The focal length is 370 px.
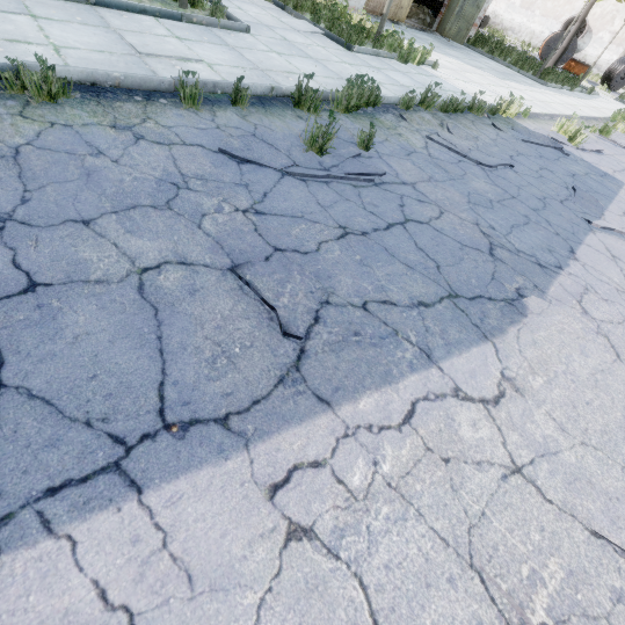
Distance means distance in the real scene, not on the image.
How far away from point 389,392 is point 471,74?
562 inches

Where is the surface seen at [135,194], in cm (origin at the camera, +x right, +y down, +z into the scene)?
(-140, -93, 278)

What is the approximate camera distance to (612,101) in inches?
870

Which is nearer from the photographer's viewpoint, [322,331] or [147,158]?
[322,331]

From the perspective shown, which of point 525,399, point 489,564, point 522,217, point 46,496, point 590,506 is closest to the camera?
point 46,496

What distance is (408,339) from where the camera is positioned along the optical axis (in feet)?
8.93

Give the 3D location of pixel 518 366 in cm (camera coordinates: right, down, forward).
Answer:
(154, 40, 292)

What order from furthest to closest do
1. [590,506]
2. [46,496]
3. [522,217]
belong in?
[522,217]
[590,506]
[46,496]

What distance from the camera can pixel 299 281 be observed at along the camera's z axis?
269 cm

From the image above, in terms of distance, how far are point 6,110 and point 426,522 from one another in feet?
14.2

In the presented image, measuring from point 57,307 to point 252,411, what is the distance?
120 cm

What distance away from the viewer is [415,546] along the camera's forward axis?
71.0 inches

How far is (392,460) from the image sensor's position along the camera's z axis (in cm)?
205

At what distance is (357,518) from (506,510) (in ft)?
2.85

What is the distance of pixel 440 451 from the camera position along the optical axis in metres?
2.19

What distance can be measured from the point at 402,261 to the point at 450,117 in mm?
5837

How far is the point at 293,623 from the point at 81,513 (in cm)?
91

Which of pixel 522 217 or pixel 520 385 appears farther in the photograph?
pixel 522 217

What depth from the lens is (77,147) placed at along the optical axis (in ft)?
9.62

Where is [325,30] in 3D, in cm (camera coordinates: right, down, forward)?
(32, -744, 941)

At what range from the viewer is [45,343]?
180cm

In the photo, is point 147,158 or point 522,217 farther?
point 522,217

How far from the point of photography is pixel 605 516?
2266mm
